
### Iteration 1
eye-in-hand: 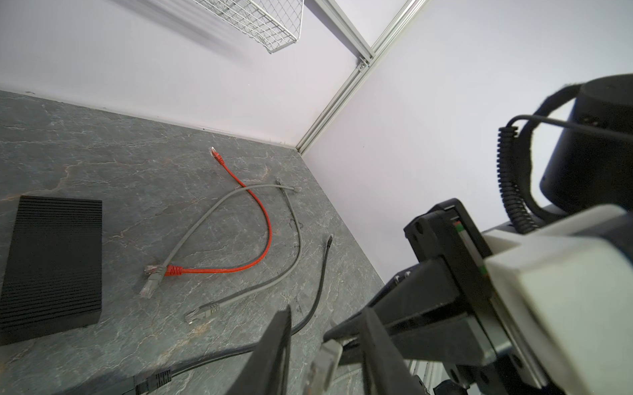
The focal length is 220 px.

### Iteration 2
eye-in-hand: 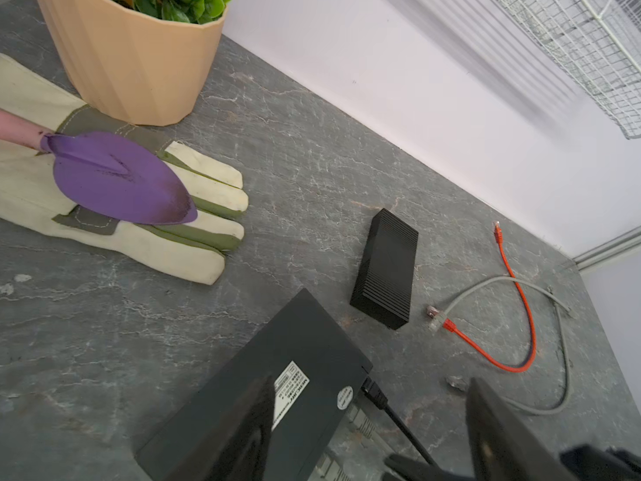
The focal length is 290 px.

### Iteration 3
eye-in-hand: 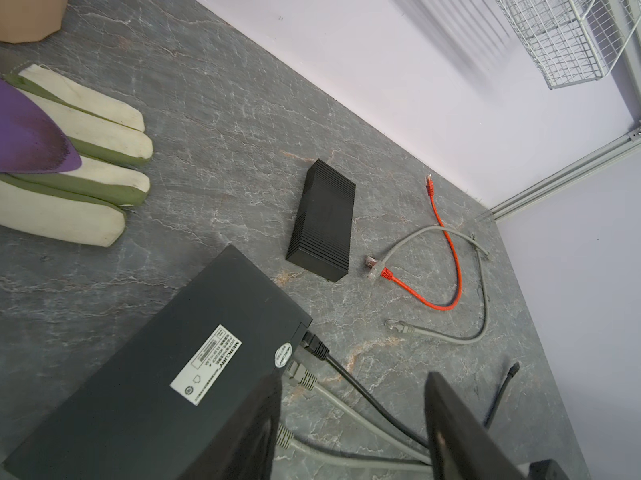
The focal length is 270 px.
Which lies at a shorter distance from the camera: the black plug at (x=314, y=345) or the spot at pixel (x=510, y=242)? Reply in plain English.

Between the black plug at (x=314, y=345) and the spot at pixel (x=510, y=242), the one closer to the camera is the black plug at (x=314, y=345).

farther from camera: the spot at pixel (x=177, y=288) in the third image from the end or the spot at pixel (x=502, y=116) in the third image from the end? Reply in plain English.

Between the spot at pixel (x=502, y=116) in the third image from the end and the spot at pixel (x=177, y=288) in the third image from the end, the one that lies farther from the camera is the spot at pixel (x=502, y=116) in the third image from the end.

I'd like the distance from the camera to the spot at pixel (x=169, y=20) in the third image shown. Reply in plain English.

The estimated depth of the spot at pixel (x=169, y=20) in the third image shown from the camera is 35.3 cm.

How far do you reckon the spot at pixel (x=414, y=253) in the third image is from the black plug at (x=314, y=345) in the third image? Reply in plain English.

The Euclidean distance from the spot at pixel (x=414, y=253) in the third image to the black plug at (x=314, y=345) in the third image measures 26.4 cm.

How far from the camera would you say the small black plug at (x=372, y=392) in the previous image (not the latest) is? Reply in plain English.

From where the picture was taken, the small black plug at (x=372, y=392) in the previous image (not the latest) is about 28.5 cm away.

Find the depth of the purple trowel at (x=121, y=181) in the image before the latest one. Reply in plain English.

Measured from the camera, the purple trowel at (x=121, y=181) in the image before the latest one is 27.1 cm away.

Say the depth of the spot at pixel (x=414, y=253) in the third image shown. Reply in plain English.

The spot at pixel (x=414, y=253) in the third image shown lies at roughly 45.0 cm from the camera.

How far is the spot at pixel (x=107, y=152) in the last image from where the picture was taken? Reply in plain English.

The estimated depth of the spot at pixel (x=107, y=152) in the last image from the camera is 23.9 cm.

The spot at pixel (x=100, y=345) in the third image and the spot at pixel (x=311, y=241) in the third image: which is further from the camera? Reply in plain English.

Comparing how far the spot at pixel (x=100, y=345) in the third image and the spot at pixel (x=311, y=241) in the third image are from the camera, the farther is the spot at pixel (x=311, y=241) in the third image.

